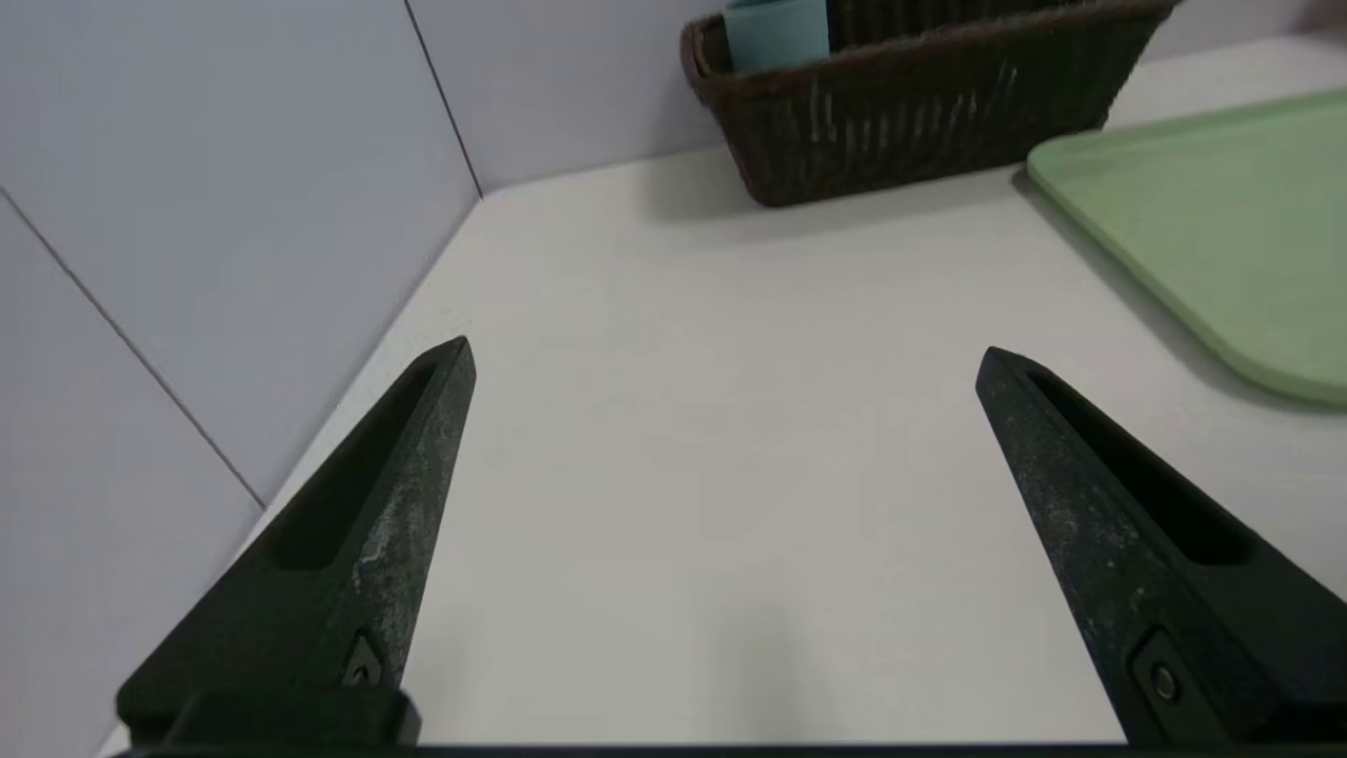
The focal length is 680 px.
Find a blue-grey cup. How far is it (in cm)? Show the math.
Pixel: (797, 33)
Edges: (727, 36), (827, 30)
Span in pixels = √((827 − 727)² + (36 − 30)²) = 100 px
Actual span ≈ 6.8 cm
Depth = focal length × actual span ÷ span in pixels = 680 × 6.8 ÷ 100 = 46.2 cm
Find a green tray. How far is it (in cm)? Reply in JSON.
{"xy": [1204, 193], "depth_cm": 37.1}
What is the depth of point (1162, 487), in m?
0.085
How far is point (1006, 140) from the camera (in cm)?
43.4
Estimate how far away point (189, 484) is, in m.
0.290
